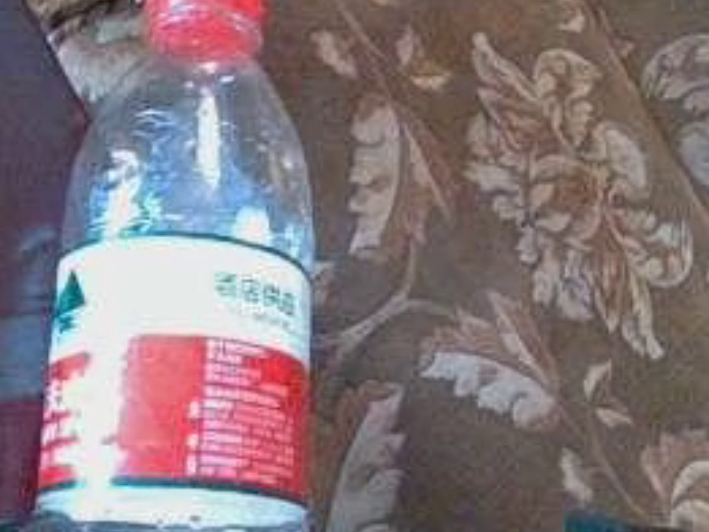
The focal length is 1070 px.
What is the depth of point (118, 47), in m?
0.763
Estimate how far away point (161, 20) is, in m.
0.288
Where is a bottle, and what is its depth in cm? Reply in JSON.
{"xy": [169, 508], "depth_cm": 22.4}
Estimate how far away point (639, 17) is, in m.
1.056
